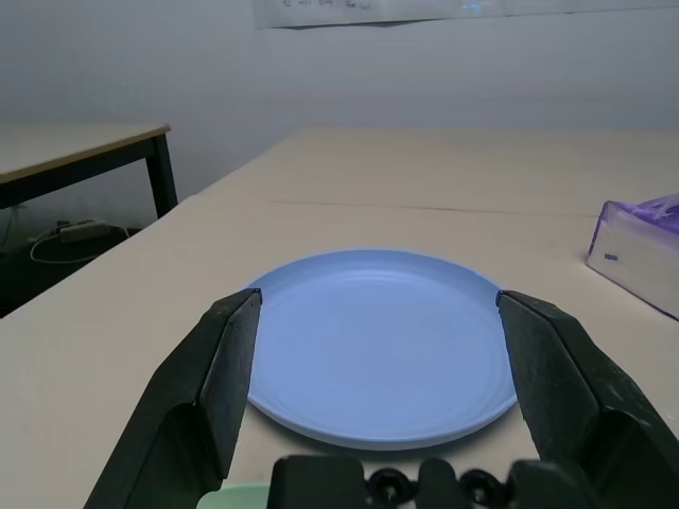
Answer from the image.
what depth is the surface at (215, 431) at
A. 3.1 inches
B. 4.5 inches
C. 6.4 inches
A
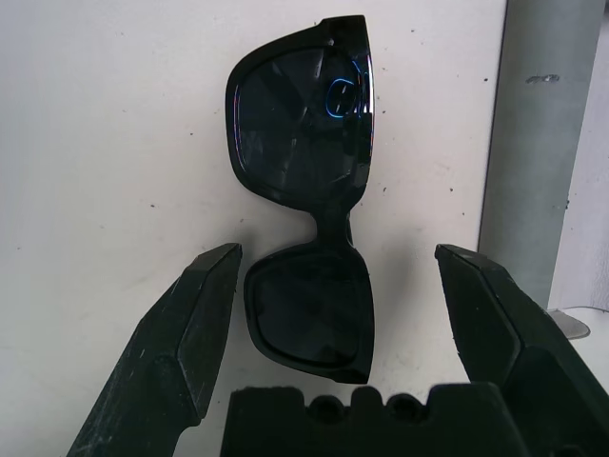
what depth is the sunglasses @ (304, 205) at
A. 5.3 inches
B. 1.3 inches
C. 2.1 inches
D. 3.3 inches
A
